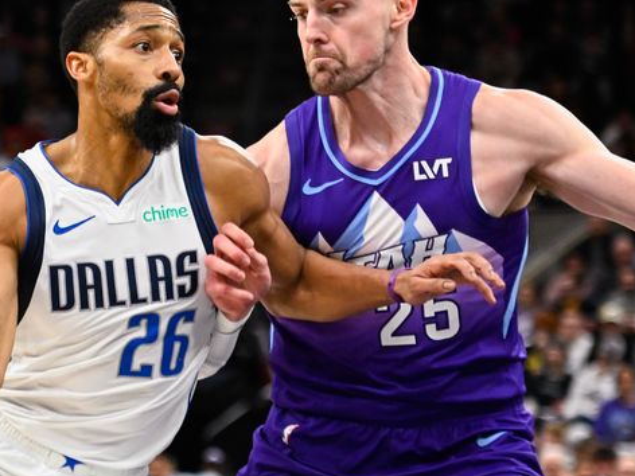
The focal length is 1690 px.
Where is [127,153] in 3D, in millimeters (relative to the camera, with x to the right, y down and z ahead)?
(-627, -277, 5546)

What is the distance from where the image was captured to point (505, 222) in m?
5.78

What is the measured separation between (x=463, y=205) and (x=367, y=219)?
33 centimetres

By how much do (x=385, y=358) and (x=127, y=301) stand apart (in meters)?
0.94

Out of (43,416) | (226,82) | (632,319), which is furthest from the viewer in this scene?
(226,82)

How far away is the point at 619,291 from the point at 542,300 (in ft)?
3.49

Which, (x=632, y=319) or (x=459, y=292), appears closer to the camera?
(x=459, y=292)

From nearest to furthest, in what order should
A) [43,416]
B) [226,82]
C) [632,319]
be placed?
[43,416] → [632,319] → [226,82]

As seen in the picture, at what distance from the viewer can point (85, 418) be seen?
5289mm

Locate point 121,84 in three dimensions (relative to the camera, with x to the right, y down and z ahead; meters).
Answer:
(-0.64, -0.50, 5.48)

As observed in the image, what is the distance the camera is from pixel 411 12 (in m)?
5.99

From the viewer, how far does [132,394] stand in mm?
5333

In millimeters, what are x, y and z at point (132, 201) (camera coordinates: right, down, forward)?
(-600, -120, 5467)

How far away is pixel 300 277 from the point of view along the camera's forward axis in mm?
5693

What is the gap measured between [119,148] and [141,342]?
2.17 feet

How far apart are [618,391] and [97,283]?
27.3 feet

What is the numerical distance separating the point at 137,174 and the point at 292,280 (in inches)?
25.0

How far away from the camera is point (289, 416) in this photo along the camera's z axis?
5.88 m

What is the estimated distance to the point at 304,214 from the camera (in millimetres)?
5796

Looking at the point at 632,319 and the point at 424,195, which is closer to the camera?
the point at 424,195

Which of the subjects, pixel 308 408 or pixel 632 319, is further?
pixel 632 319

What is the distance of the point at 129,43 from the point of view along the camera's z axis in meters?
5.50

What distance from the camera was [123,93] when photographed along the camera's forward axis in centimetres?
547
